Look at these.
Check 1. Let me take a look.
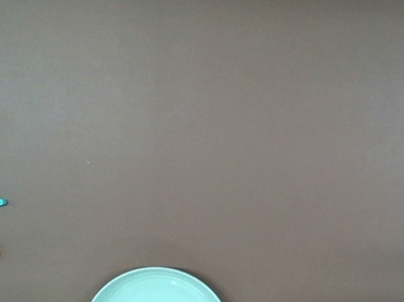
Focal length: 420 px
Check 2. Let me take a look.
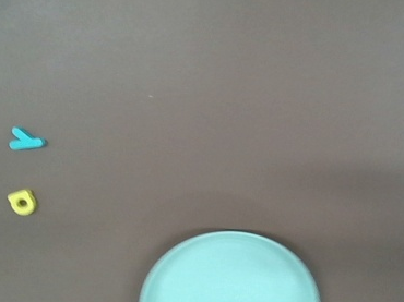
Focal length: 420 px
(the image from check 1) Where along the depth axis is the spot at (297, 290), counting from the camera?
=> 54.2 cm
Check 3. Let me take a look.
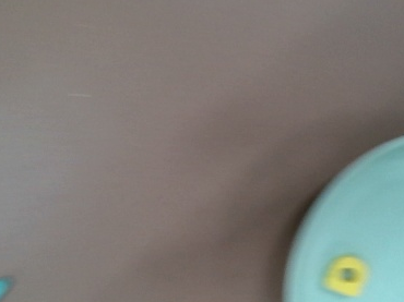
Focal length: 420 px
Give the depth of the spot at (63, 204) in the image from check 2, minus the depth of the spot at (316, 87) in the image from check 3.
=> 20.5 cm
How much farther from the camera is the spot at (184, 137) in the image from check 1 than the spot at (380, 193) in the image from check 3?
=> 29.5 cm
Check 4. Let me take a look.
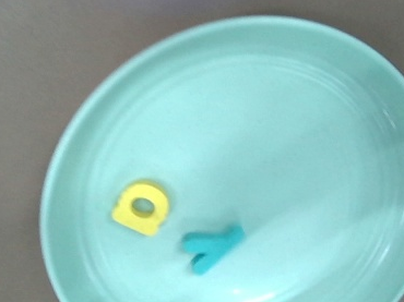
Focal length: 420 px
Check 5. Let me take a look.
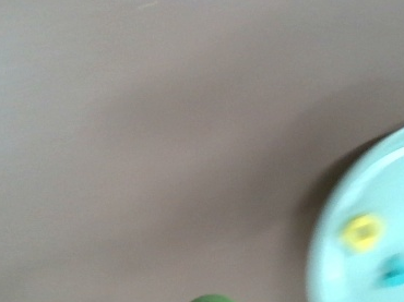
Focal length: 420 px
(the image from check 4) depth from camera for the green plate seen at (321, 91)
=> 20.2 cm
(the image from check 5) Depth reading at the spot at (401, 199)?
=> 28.5 cm
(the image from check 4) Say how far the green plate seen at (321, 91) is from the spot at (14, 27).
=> 13.8 cm
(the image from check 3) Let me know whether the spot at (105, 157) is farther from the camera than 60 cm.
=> nope
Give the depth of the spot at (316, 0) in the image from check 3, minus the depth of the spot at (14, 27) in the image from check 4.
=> 7.8 cm
